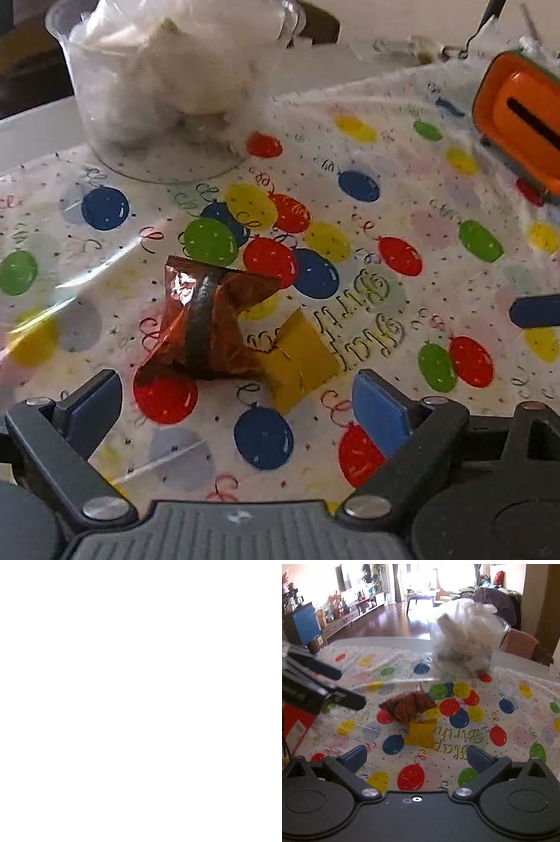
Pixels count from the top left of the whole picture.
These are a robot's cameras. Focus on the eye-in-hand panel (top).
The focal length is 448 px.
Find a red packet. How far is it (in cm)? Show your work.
Location: (203, 326)
Edge pixels: (197, 380), (222, 267)
Size in pixels = √((222 − 197)² + (380 − 267)²) = 116 px
Real size ≈ 7.6 cm
Depth = focal length × real size ÷ size in pixels = 448 × 7.6 ÷ 116 = 29.4 cm
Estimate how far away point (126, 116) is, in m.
0.377
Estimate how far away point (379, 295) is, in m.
0.356
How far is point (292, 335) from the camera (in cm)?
30.2
